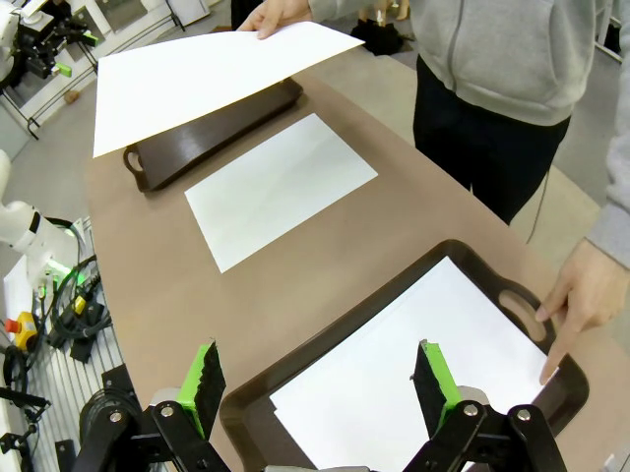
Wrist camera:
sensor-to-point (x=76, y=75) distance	319.0 centimetres.
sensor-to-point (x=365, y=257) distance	50.0 centimetres.
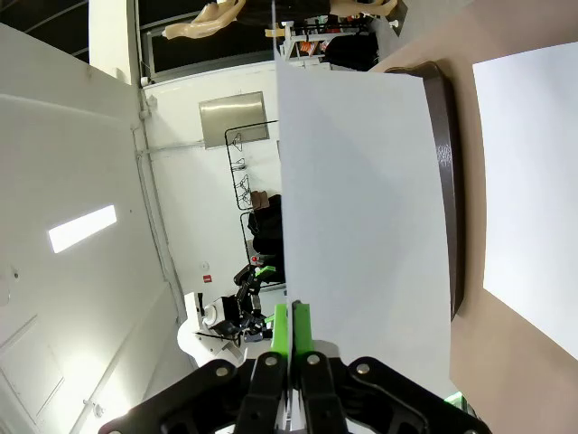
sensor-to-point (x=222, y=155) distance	414.7 centimetres.
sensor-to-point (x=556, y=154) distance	23.0 centimetres.
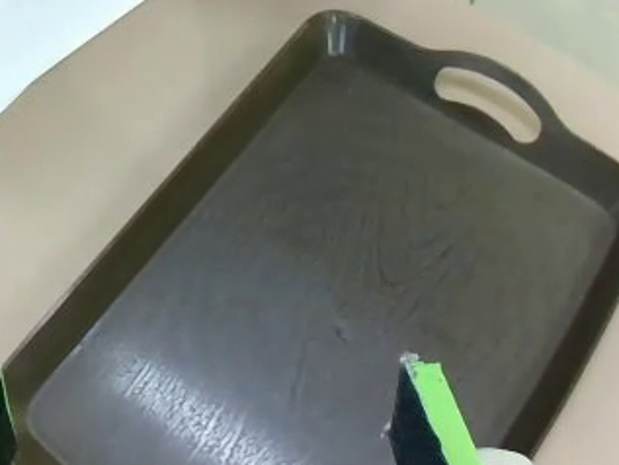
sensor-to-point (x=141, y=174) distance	49.2 centimetres.
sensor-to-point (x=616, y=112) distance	50.9 centimetres.
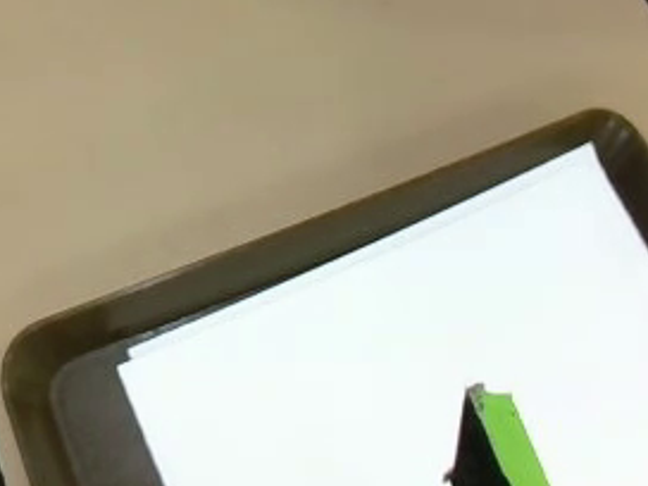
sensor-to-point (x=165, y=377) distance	44.9 centimetres.
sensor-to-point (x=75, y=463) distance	42.9 centimetres.
